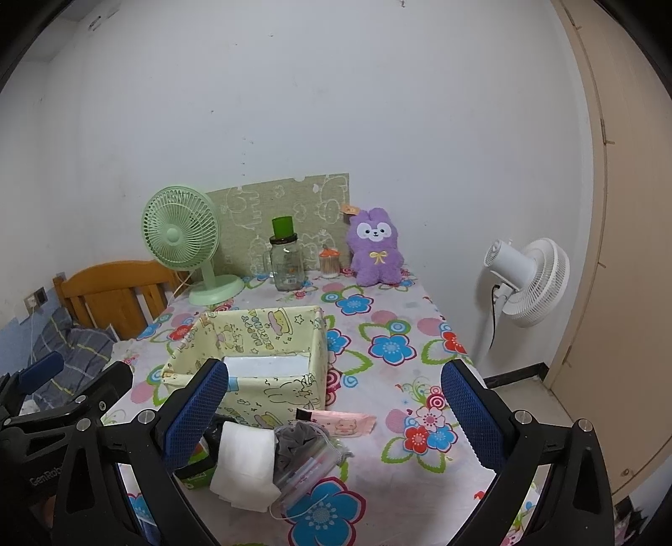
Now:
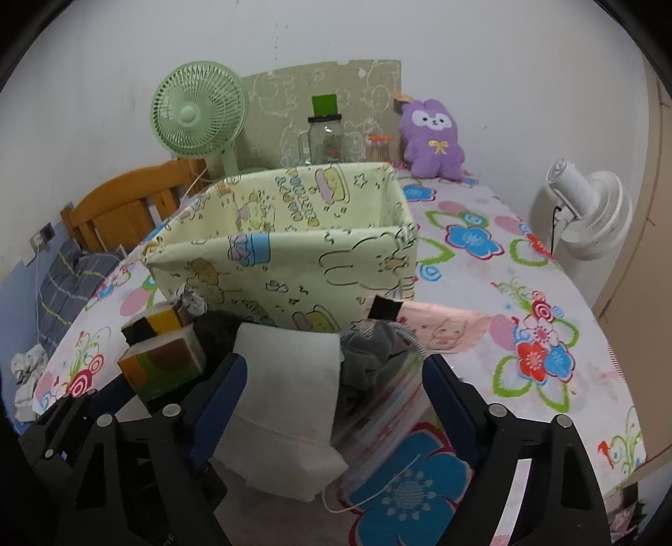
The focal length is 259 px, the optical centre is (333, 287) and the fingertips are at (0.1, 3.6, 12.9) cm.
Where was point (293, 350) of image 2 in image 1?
[251, 437]
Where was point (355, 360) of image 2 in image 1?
[283, 442]
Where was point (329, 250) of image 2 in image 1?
[268, 388]
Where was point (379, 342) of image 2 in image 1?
[297, 433]
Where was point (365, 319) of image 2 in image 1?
[294, 419]
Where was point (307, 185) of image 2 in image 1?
[263, 322]
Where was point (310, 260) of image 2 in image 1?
[259, 391]
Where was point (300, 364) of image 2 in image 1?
[255, 445]
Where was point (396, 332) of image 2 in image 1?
[310, 427]
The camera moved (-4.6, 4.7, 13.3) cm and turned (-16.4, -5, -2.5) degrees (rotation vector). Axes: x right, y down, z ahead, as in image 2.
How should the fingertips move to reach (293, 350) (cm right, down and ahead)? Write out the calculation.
In image 1: (251, 437)
Lens distortion: too large to triangulate
Depth ≈ 12.5 cm
Right of the camera = (x − centre x) × depth ÷ focal length = (293 − 333) × 12.5 ÷ 259 = -1.9 cm
Down from the camera = (y − centre y) × depth ÷ focal length = (350 − 287) × 12.5 ÷ 259 = 3.0 cm
From the fingertips = (right, down, depth) − fingertips = (-1.9, 3.0, 12.5) − (0.1, 3.6, 12.9) = (-2.0, -0.6, -0.4) cm
Is that point where the fingertips would close? maybe
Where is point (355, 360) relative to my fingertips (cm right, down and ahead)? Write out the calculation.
In image 1: (283, 442)
Lens distortion: too large to triangulate
Depth ≈ 13.1 cm
Right of the camera = (x − centre x) × depth ÷ focal length = (355 − 333) × 13.1 ÷ 259 = 1.1 cm
Down from the camera = (y − centre y) × depth ÷ focal length = (360 − 287) × 13.1 ÷ 259 = 3.7 cm
From the fingertips = (right, down, depth) − fingertips = (1.1, 3.7, 13.1) − (0.1, 3.6, 12.9) = (1.0, 0.1, 0.2) cm
Is that point where the fingertips would close? yes
